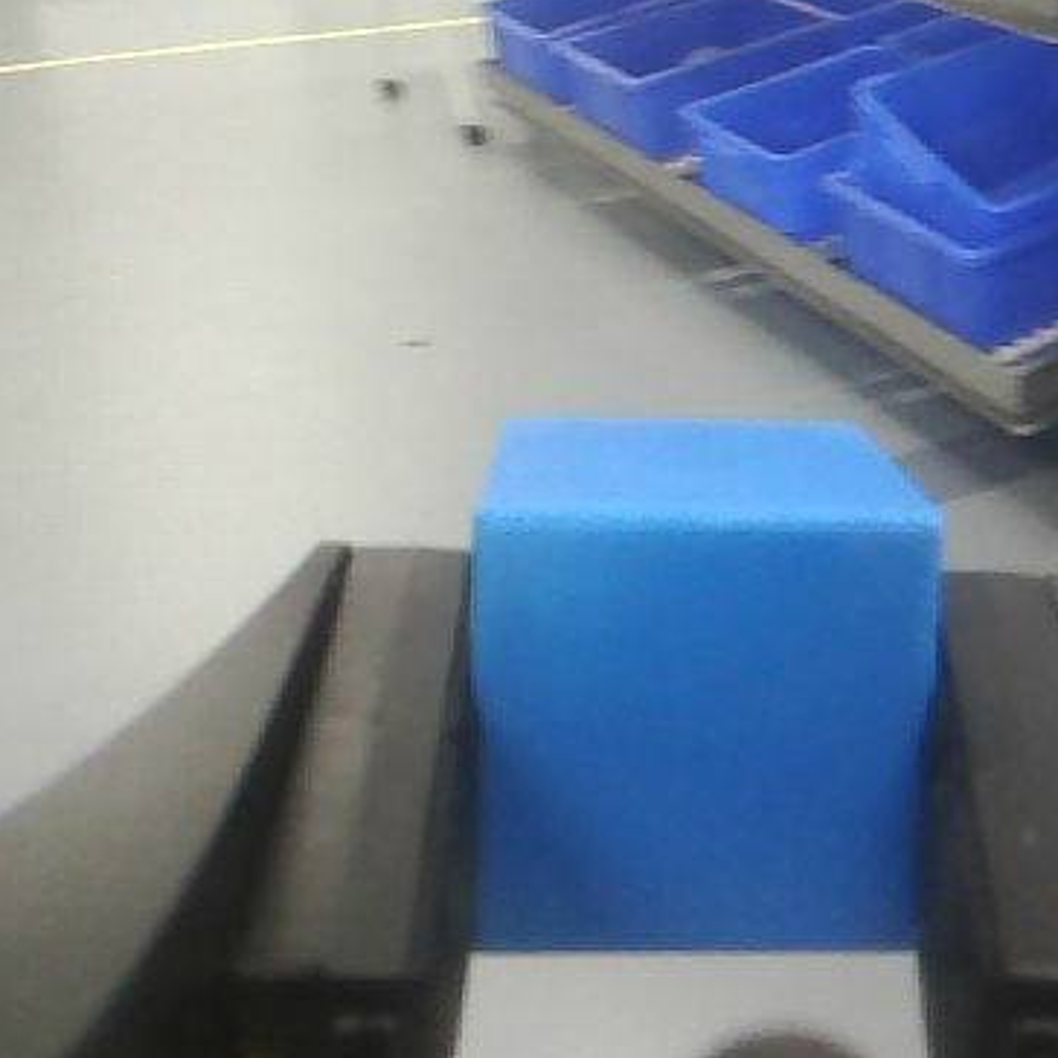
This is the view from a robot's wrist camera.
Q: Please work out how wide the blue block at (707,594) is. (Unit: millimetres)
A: 33 millimetres
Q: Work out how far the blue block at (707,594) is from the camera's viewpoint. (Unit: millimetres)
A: 101 millimetres
